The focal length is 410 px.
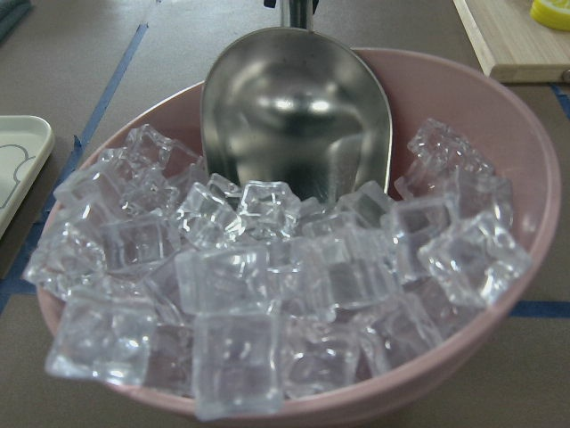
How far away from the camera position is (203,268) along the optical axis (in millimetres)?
131

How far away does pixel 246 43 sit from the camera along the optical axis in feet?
0.694

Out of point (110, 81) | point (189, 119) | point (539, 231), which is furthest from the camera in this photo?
point (110, 81)

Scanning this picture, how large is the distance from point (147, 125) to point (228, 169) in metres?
0.046

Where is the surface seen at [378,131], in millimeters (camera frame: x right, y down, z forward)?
(50, -46, 223)

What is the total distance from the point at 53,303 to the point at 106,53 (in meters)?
0.354

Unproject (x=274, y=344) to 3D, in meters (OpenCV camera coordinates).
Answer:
(-0.003, 0.034, 0.110)

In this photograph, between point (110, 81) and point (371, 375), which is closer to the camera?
point (371, 375)

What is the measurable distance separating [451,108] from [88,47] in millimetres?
381

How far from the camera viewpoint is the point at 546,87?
1.169 feet

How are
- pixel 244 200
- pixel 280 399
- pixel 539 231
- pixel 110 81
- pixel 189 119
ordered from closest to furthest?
pixel 280 399
pixel 539 231
pixel 244 200
pixel 189 119
pixel 110 81

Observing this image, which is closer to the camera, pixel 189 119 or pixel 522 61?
pixel 189 119

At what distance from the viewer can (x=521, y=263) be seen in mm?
120

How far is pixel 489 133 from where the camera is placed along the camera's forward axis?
0.196 m

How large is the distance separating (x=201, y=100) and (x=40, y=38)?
13.68 inches

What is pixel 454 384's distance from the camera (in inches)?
8.23

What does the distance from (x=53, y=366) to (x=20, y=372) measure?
13.1 centimetres

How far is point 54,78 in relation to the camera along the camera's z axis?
15.58 inches

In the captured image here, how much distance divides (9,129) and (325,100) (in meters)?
0.280

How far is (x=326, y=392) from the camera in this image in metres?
0.103

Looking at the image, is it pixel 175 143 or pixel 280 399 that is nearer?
pixel 280 399

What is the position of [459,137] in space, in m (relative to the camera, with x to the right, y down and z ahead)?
(0.088, -0.040, 0.210)

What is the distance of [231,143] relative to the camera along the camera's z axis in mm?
217
